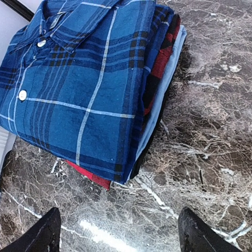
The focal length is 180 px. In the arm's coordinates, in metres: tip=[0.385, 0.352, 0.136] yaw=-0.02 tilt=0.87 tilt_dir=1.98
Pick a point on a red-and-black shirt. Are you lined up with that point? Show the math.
Red-and-black shirt: pixel (161, 55)
Where the gripper would land, going straight down: (166, 199)
Offset right in the image ≈ 0.021 m (measured in the arm's xy plane; from this camera angle, the point appears left of the landing spot)
Offset up in the image ≈ 0.152 m
Image right, in the arm's axes = (cos(yaw), sin(yaw)) = (cos(-0.02), sin(-0.02)) = (1.000, -0.020)
Image up, in the arm's axes = (-sin(yaw), cos(yaw)) = (0.020, 1.000)
Move = offset right * image right + offset up * image up = 0.021 * (1.000, -0.020) + 0.152 * (0.020, 1.000) = (0.024, 0.152) m
New position = tip + move = (0.385, 0.352) + (0.024, 0.152) = (0.409, 0.504) m
Distance to move = sqrt(0.024^2 + 0.152^2) = 0.154 m
Lined up (within 0.02 m)? 0.154 >= 0.02, so no
